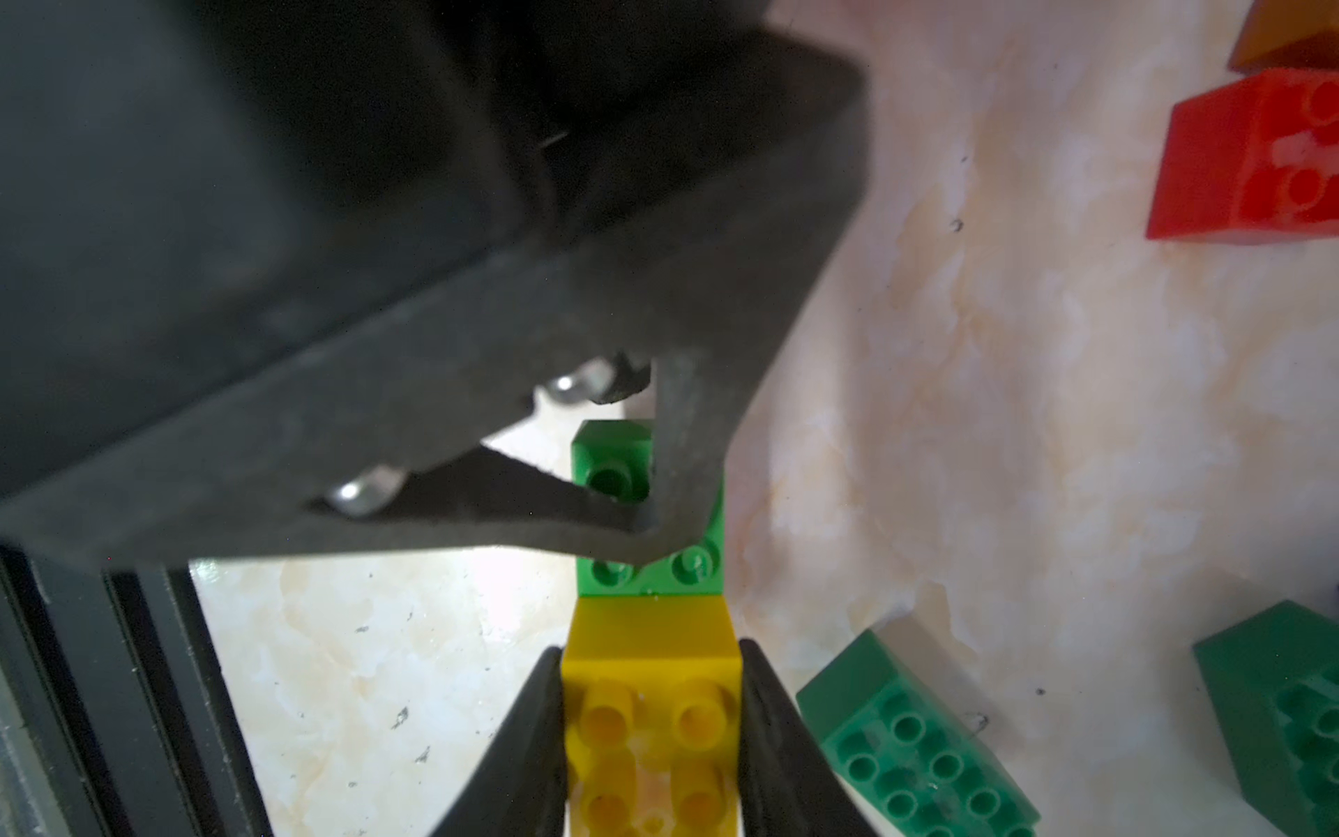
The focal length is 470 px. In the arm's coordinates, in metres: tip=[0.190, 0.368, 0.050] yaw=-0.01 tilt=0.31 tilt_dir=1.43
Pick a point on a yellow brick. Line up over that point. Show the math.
Yellow brick: at (653, 667)
Going straight down, the gripper lands at: (659, 675)
Gap right in the image ≈ -0.002 m
Gap up in the image ≈ 0.011 m
Image right, in the arm's axes = (cos(yaw), sin(yaw)) = (cos(-0.01), sin(-0.01)) = (1.000, -0.010)
Image up, in the arm's axes = (-sin(yaw), cos(yaw)) = (0.010, 1.000)
Move = gap right × image right + gap up × image up = -0.002 × (1.000, -0.010) + 0.011 × (0.010, 1.000) = (-0.002, 0.011) m
Target = tip + move = (0.190, 0.368) + (-0.002, 0.011) = (0.188, 0.379) m
Distance to move = √((-0.002)² + 0.011²) = 0.011 m
Lined up to begin with (within 0.02 m)? 0.011 < 0.02, so yes
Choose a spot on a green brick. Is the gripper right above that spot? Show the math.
Green brick: at (895, 742)
Going straight down, the gripper lands at: (659, 675)
Gap right in the image ≈ 0.065 m
Gap up in the image ≈ -0.039 m
Image right, in the arm's axes = (cos(yaw), sin(yaw)) = (cos(-0.01), sin(-0.01)) = (1.000, -0.010)
Image up, in the arm's axes = (-sin(yaw), cos(yaw)) = (0.010, 1.000)
Move = gap right × image right + gap up × image up = 0.065 × (1.000, -0.010) + (-0.039) × (0.010, 1.000) = (0.065, -0.040) m
Target = tip + move = (0.190, 0.368) + (0.065, -0.040) = (0.255, 0.328) m
Distance to move = √(0.065² + (-0.040)²) = 0.076 m
Lined up (within 0.02 m)? 0.076 ≥ 0.02, so no
